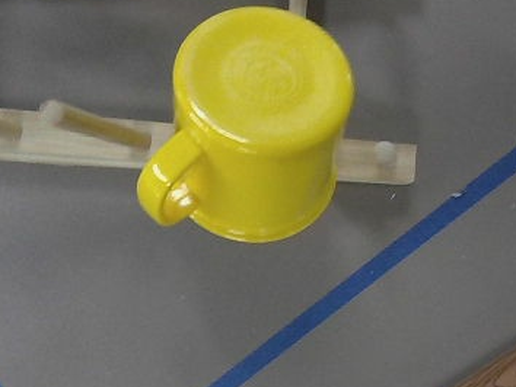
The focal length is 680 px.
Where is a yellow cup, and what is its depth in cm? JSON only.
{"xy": [264, 79], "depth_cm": 24.2}
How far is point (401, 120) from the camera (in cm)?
34.1
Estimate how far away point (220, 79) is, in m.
0.240
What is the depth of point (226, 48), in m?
0.245
